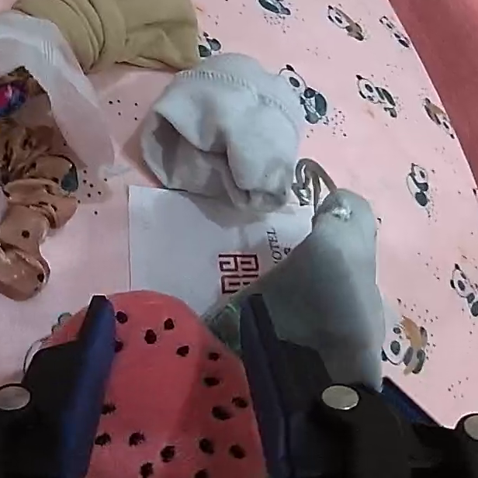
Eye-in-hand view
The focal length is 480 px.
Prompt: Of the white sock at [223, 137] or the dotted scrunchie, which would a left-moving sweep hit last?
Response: the dotted scrunchie

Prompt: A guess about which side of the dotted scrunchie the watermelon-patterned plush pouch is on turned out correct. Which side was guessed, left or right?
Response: right

